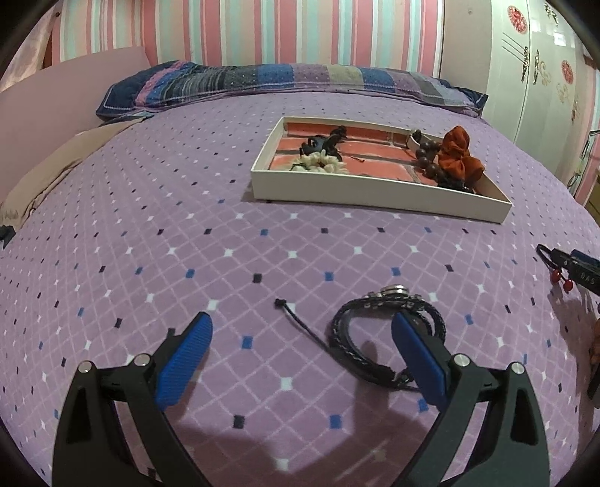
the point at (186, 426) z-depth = 9.0 centimetres.
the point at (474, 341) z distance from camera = 12.2 centimetres.
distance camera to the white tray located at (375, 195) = 22.5 centimetres.
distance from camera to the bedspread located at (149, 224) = 21.4 centimetres.
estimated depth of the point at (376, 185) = 21.8 centimetres.
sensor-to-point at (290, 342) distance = 13.4 centimetres.
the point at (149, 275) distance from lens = 16.4 centimetres.
